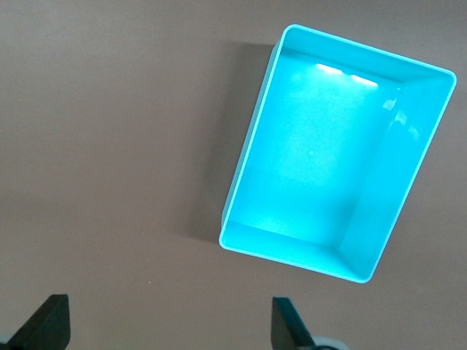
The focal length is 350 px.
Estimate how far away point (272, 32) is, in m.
0.53
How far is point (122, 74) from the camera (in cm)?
54.7
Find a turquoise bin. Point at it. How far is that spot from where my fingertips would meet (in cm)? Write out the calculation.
Where the fingertips would meet: at (173, 304), depth ≈ 16.4 cm
Turquoise bin: at (348, 113), depth ≈ 55.7 cm
Ahead = object depth - fingertip depth = 55.7 - 16.4 = 39.3 cm
Right of the fingertips ≈ 25.7 cm
Down from the fingertips ≈ -16.7 cm
Distance = √(ahead² + right² + down²) = √(39.3² + 25.7² + (-16.7)²) = 49.8 cm
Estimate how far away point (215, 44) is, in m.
0.54
